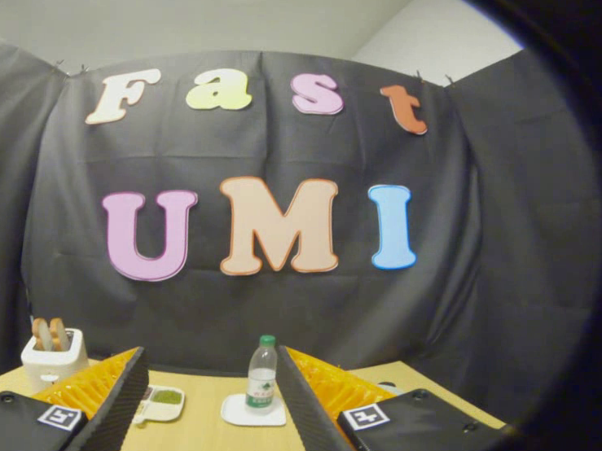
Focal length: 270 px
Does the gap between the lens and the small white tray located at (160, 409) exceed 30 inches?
no
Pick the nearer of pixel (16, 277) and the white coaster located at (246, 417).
the white coaster located at (246, 417)
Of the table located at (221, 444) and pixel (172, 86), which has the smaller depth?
the table located at (221, 444)
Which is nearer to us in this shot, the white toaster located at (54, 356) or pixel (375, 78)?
the white toaster located at (54, 356)
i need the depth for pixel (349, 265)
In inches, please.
31.5 inches
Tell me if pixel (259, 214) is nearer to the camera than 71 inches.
yes
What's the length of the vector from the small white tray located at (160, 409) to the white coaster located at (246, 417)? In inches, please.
7.5 inches
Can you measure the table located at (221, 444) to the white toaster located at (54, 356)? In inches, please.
14.9 inches
